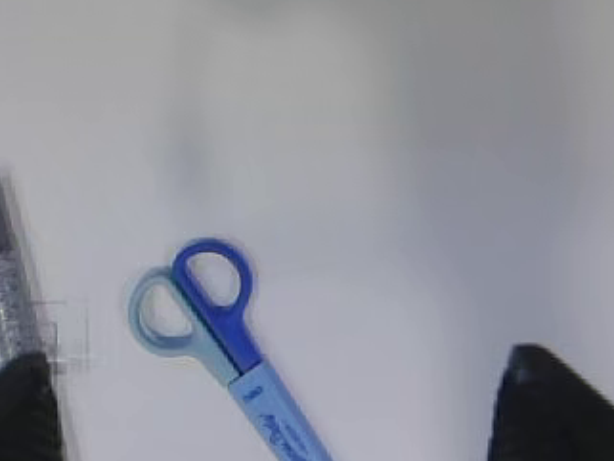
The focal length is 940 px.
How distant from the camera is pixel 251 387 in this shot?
14.88 inches

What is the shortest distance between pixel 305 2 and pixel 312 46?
0.060ft

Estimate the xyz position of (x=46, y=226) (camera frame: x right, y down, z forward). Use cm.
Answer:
(-10.9, -0.2, 39.2)

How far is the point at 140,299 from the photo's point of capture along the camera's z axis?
0.386 m

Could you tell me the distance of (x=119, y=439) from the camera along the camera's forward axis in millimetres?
392

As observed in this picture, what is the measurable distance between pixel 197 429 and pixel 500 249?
0.142 m

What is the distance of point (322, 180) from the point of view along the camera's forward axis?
1.243 ft

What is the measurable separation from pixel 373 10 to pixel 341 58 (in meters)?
0.023

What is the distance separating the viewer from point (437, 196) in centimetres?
37.4

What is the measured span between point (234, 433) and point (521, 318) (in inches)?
4.88

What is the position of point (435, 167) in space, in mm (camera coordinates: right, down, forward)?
(51, -25, 374)

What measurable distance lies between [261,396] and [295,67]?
13.3 cm

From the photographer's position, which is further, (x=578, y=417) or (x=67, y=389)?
(x=67, y=389)

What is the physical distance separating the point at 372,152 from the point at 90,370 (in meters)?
0.147

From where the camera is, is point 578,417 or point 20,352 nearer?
point 578,417

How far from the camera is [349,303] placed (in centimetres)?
38.0

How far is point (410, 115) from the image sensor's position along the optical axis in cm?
37.4

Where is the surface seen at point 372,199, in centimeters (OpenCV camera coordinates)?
(2.6, -1.2, 37.7)

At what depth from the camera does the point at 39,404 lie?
0.107 m

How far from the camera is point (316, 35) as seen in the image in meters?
0.377
